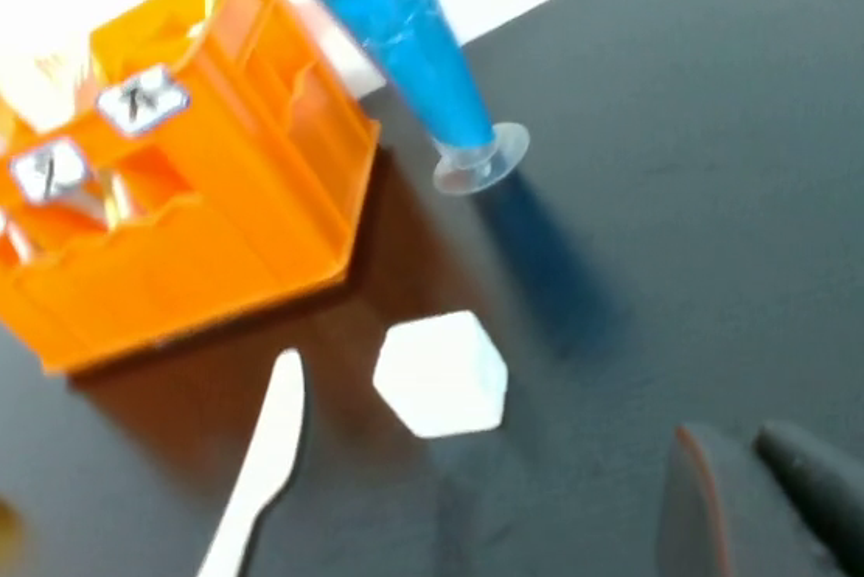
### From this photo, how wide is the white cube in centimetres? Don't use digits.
five centimetres

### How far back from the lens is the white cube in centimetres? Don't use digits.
thirty-two centimetres

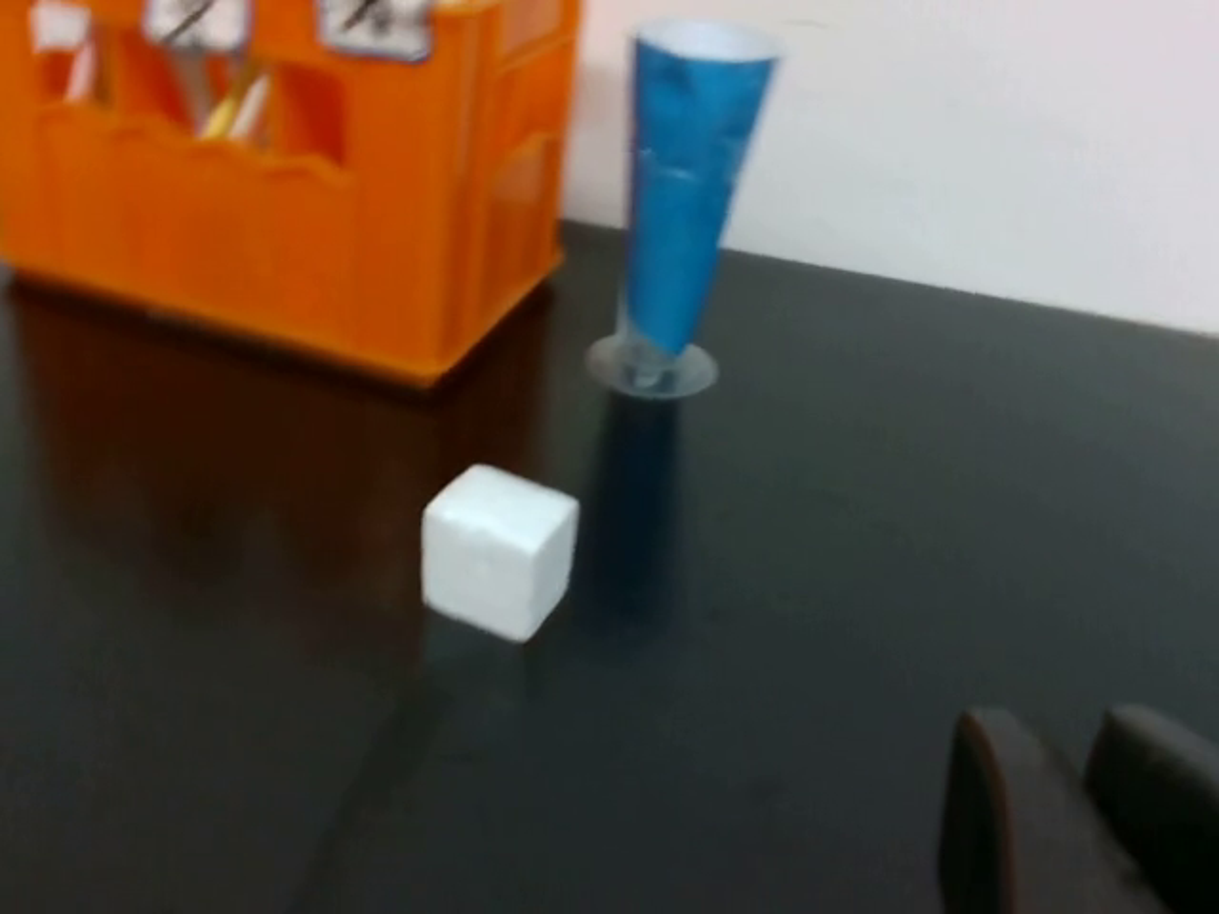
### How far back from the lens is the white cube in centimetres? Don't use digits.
thirty-one centimetres

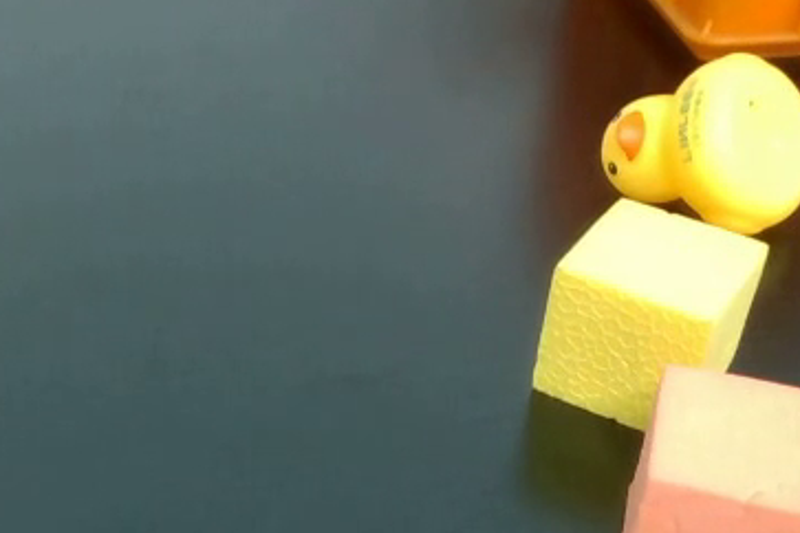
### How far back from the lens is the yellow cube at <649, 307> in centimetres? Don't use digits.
twenty-seven centimetres

